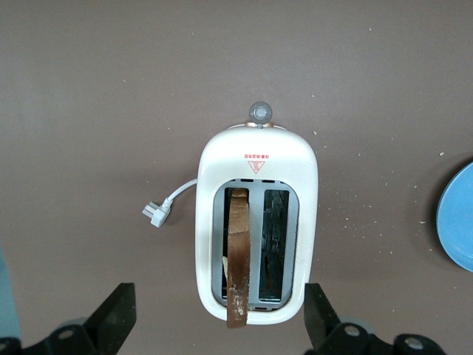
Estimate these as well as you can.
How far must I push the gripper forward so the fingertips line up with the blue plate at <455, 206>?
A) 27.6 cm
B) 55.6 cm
A)
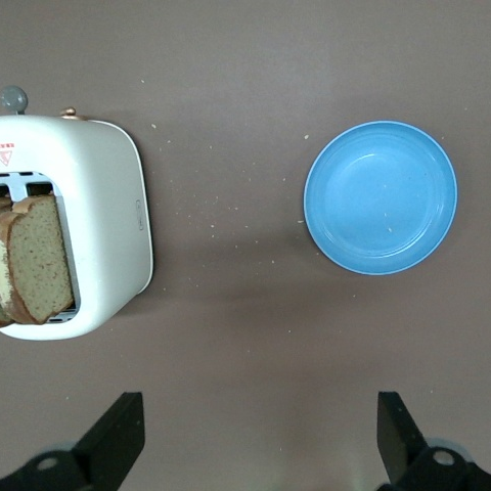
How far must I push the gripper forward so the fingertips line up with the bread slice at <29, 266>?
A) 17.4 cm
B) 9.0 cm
A)
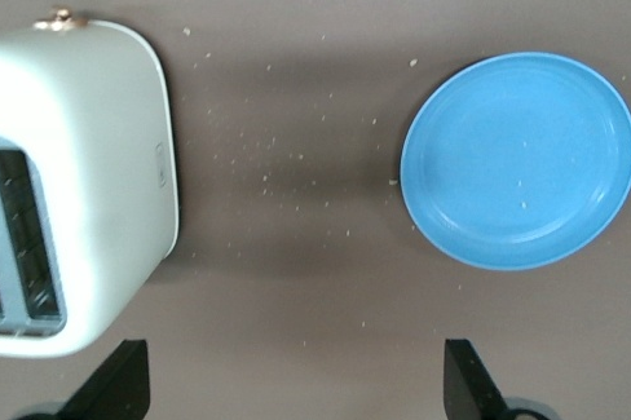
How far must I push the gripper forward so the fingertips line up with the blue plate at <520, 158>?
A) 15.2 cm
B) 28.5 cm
B)
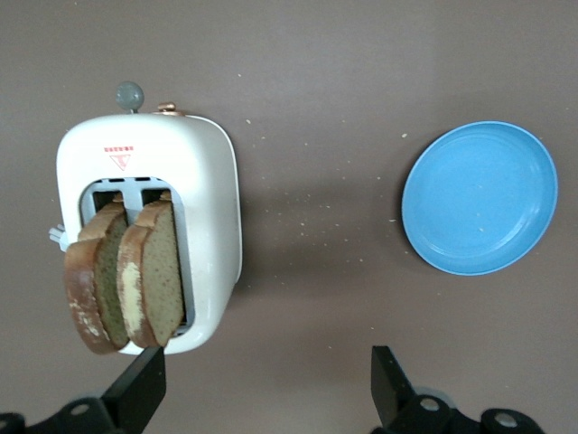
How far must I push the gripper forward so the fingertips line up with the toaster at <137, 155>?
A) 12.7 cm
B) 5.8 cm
A)
